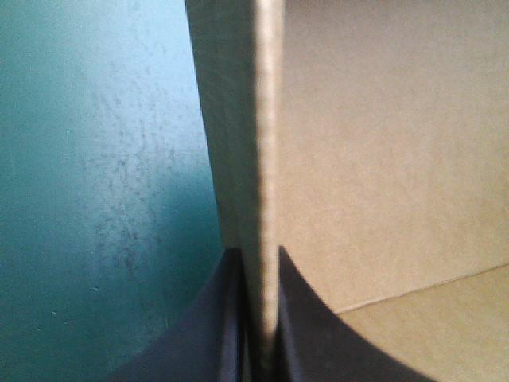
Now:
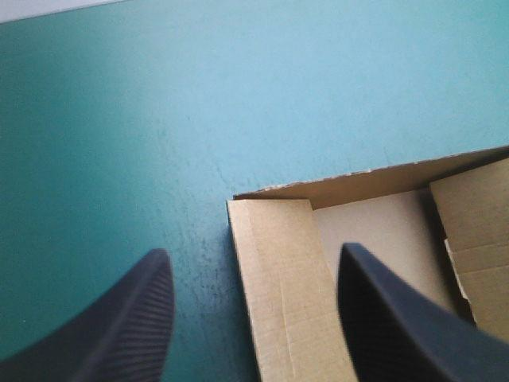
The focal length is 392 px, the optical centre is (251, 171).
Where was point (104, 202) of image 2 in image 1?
[58, 79]
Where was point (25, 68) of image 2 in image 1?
out of view
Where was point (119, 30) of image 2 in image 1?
out of view
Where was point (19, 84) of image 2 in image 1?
out of view
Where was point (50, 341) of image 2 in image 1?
on the gripper
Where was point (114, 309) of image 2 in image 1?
on the gripper
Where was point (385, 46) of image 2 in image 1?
out of view
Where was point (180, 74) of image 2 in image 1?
out of view
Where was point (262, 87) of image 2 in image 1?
out of view
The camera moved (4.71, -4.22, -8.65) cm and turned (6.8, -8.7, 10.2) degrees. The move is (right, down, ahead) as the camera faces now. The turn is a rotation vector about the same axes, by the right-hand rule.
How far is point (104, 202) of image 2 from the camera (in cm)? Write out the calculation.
In image 1: (58, 79)
Lens distortion: small
With the camera's turn undone = (58, 79) rotated by (-6.8, 8.7, -10.2) degrees = (121, 159)
Parallax in y = 159 − 202 = -43 px
Pixels from centre = 159 − 171 = -12 px
Depth = (focal length × move down − pixels from centre × move ahead) / parallax = (392 × (-4.22) − (-12) × (-8.65)) / (-43) = (-1654.24 − 103.8) / (-43) = -1758.04 / (-43) = 40.9 cm
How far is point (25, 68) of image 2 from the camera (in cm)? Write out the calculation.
In image 1: out of view, so can't triangulate
Estimated depth ≈ 44.4 cm
